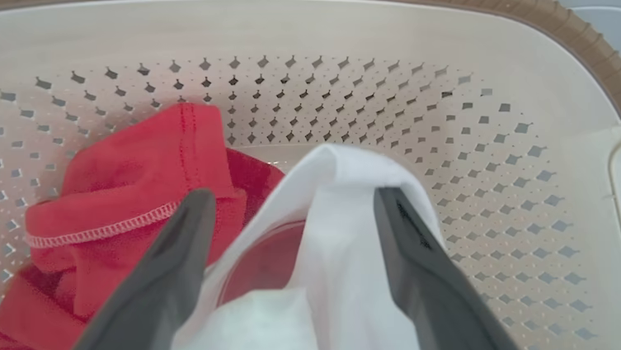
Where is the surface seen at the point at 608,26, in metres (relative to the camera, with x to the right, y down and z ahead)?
(0.143, -0.071, 0.183)

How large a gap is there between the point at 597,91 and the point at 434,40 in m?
0.06

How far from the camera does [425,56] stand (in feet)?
0.55

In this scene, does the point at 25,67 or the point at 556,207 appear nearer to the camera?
the point at 25,67

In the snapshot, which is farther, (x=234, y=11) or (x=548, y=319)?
(x=548, y=319)

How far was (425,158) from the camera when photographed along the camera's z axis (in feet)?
0.78

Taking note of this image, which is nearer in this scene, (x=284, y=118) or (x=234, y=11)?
(x=234, y=11)

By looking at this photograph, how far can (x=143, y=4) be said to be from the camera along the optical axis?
122 mm

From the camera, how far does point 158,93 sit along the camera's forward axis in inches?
6.66

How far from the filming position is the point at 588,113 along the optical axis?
0.504 ft

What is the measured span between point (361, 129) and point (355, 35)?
3.46 inches

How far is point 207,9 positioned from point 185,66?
0.116 ft

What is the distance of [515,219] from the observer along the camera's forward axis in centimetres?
19.9

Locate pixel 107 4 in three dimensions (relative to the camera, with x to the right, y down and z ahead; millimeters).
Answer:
(-65, -54, 122)

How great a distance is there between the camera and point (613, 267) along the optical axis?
0.16 metres

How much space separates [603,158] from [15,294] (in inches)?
10.48

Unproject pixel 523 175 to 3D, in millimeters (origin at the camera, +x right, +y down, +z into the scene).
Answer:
(99, 0, 189)

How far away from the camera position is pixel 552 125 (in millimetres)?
167

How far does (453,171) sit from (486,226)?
0.109 ft

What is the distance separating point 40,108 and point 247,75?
0.08 metres

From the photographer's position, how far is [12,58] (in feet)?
0.42
